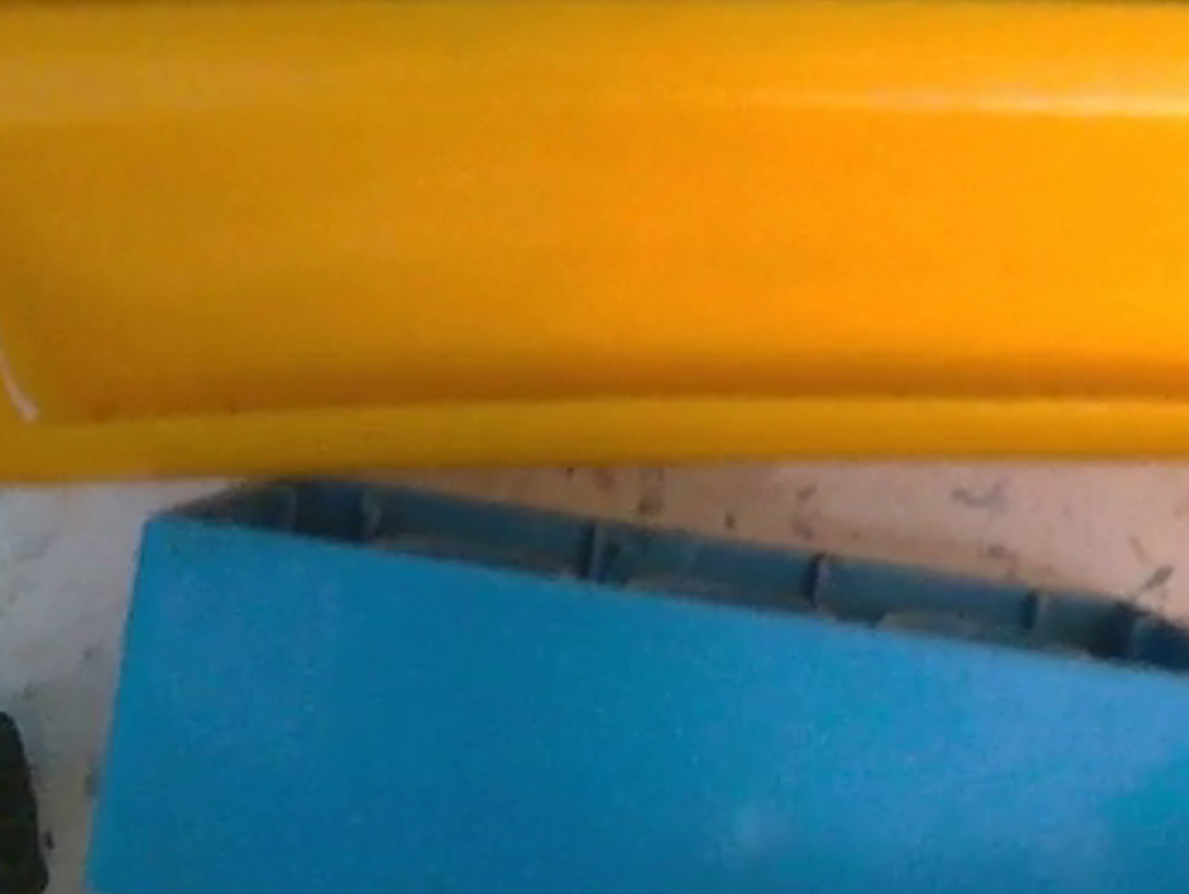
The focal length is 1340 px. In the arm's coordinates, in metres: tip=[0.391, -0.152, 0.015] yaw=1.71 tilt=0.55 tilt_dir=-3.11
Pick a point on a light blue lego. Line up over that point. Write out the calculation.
Light blue lego: at (719, 799)
Going straight down, the gripper lands at: (633, 792)
Error right in the image: about 0.002 m
Error up in the image: about 0.008 m
Image right, in the arm's axes = (cos(yaw), sin(yaw)) = (cos(1.71), sin(1.71)) = (-0.139, 0.990)
Image up, in the arm's axes = (-sin(yaw), cos(yaw)) = (-0.990, -0.139)
Move = error right * image right + error up * image up = 0.002 * (-0.139, 0.990) + 0.008 * (-0.990, -0.139) = (-0.008, 0.001) m
Target = tip + move = (0.391, -0.152) + (-0.008, 0.001) = (0.383, -0.151) m
Length of the move = sqrt((-0.008)^2 + 0.001^2) = 0.008 m
Lined up before the move (within 0.02 m)? 0.008 < 0.02, so yes
